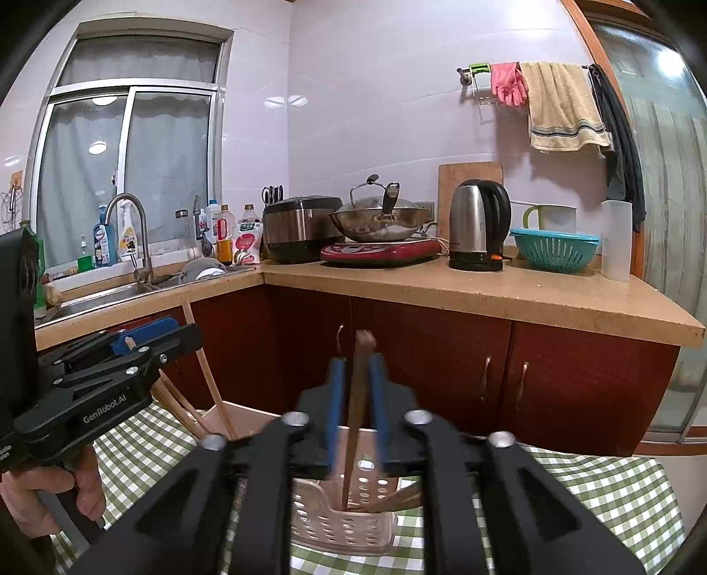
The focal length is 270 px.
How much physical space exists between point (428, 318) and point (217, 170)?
4.374 ft

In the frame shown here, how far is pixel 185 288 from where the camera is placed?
66.5 centimetres

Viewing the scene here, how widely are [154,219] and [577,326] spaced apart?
1.663m

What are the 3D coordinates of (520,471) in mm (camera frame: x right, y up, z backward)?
(45, -47, -52)

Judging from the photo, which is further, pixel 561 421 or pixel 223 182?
pixel 223 182

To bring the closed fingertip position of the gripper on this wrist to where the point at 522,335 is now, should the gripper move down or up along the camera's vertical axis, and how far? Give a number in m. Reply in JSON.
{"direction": "down", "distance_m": 0.028}

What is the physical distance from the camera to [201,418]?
20.4 centimetres

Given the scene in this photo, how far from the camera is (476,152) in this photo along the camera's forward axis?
84.3cm

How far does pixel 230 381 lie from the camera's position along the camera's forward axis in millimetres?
771

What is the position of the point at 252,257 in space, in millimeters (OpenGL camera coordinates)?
(-426, 167, -1050)

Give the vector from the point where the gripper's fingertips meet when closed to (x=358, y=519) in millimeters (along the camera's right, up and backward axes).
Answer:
(1, -137, -32)

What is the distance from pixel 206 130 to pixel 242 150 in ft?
1.084

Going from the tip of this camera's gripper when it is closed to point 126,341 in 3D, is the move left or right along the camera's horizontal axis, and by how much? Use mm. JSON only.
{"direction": "left", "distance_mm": 160}

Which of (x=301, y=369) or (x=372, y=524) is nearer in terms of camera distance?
(x=372, y=524)

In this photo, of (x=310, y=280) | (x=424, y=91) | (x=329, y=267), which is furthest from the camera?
(x=424, y=91)

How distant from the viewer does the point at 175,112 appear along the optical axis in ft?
3.388

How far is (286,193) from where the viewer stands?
152.6cm

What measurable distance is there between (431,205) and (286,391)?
902 millimetres

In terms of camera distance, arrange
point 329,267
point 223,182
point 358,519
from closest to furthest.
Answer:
point 358,519 → point 329,267 → point 223,182

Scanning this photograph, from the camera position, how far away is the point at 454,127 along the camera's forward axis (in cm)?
86.0

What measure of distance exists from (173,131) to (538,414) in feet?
6.358

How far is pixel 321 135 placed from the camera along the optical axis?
1.279 metres

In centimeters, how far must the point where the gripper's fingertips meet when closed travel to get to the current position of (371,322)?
48.0

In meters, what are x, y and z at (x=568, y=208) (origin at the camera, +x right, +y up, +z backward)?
(0.591, 0.249, -0.551)

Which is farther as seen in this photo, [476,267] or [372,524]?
[476,267]

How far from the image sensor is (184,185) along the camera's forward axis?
1191mm

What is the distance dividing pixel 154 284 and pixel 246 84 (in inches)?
49.74
